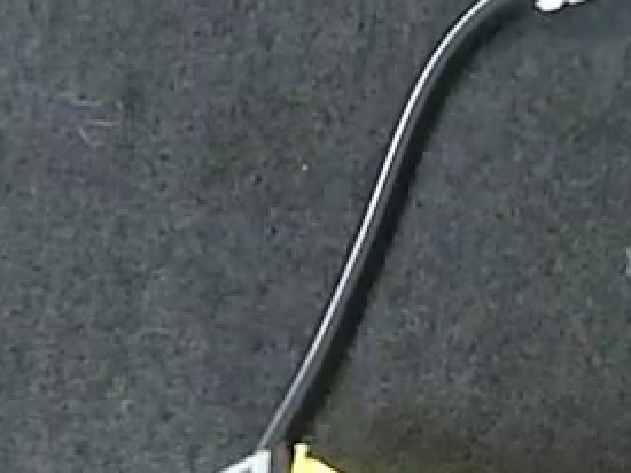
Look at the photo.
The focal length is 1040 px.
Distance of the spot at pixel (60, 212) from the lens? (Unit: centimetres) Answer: 15.0cm.
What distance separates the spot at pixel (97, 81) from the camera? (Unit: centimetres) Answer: 15.3cm.
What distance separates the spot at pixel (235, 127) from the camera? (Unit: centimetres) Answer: 15.1cm.
